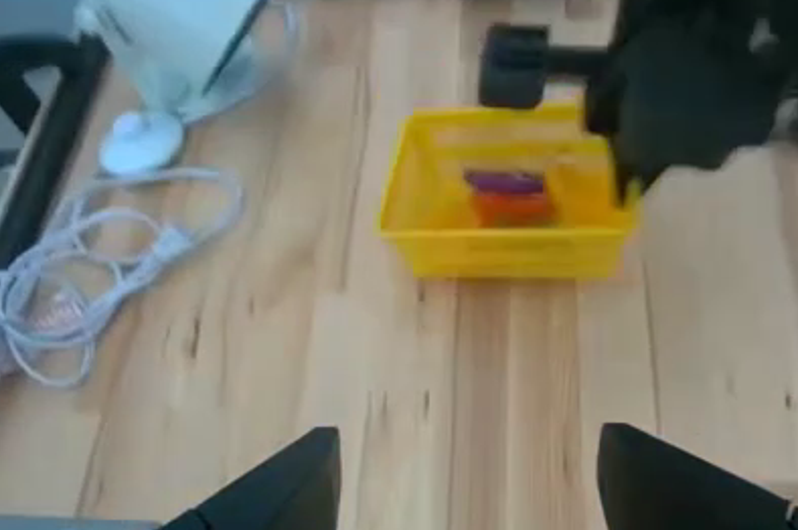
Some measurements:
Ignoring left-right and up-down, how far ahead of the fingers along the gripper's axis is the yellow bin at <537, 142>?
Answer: The yellow bin at <537, 142> is 353 mm ahead.
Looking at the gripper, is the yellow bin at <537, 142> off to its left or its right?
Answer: For the yellow bin at <537, 142>, it's right.
